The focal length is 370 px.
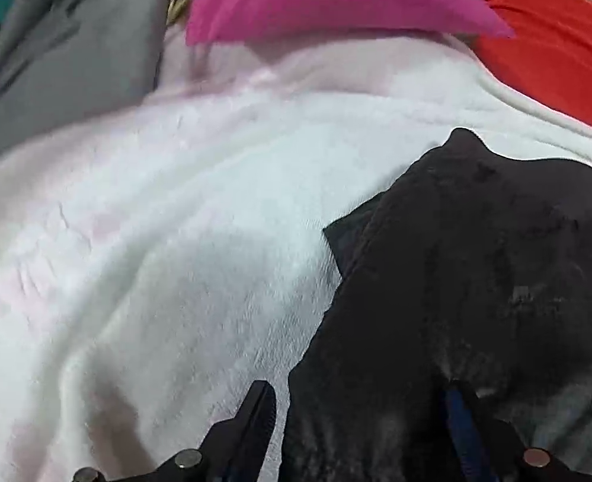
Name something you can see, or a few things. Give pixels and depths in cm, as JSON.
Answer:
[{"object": "white blanket", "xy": [121, 273], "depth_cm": 19.5}, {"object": "black garment", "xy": [536, 351], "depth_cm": 11.4}, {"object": "red cloth", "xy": [565, 54], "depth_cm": 50.9}]

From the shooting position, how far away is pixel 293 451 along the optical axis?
88mm

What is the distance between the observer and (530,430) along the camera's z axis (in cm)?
9.1

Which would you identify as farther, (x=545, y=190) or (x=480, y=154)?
(x=480, y=154)

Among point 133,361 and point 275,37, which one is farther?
point 275,37

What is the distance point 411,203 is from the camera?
6.96 inches

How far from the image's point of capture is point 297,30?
374 mm

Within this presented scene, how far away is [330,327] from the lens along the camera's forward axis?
0.379 ft

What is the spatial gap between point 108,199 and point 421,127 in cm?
30.4

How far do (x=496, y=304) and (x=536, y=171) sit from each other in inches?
6.52

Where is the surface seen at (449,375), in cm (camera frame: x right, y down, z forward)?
(4.9, 4.3, 10.4)

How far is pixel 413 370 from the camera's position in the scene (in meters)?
0.10

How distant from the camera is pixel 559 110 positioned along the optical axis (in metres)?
0.51

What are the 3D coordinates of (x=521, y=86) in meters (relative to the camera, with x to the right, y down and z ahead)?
(0.391, -0.300, 0.529)

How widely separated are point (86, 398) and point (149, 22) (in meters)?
0.45

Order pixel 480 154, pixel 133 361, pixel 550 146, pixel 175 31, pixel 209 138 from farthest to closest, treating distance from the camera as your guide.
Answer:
pixel 175 31
pixel 550 146
pixel 209 138
pixel 480 154
pixel 133 361

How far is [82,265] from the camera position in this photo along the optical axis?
0.20 meters

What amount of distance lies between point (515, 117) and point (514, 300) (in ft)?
1.31
